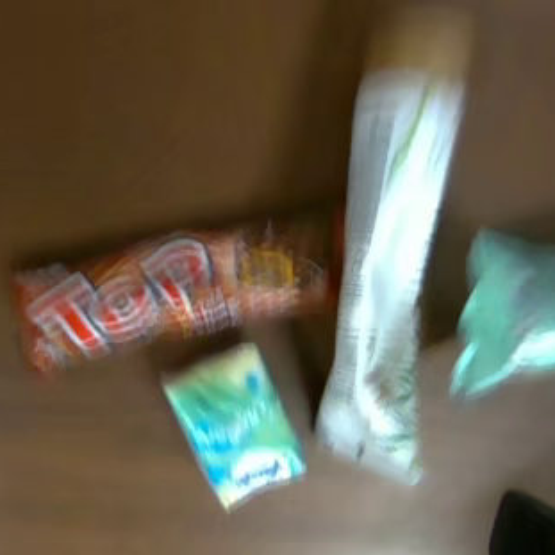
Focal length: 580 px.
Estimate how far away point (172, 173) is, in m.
0.296
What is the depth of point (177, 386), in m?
0.298
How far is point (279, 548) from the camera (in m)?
0.343
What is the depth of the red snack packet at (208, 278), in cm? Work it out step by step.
Actual size ≈ 16.1 cm
Endpoints: (19, 324), (330, 249)
Size in pixels = sqrt((330 - 19)^2 + (324 - 249)^2) = 320 px
Distance = focal length * actual size / size in pixels = 580 * 16.1 / 320 = 29.2 cm
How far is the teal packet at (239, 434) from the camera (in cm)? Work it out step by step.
Actual size ≈ 7.6 cm
Endpoints: (206, 361), (264, 487)
Size in pixels = sqrt((264 - 206)^2 + (487 - 361)^2) = 139 px
Distance = focal length * actual size / size in pixels = 580 * 7.6 / 139 = 31.7 cm
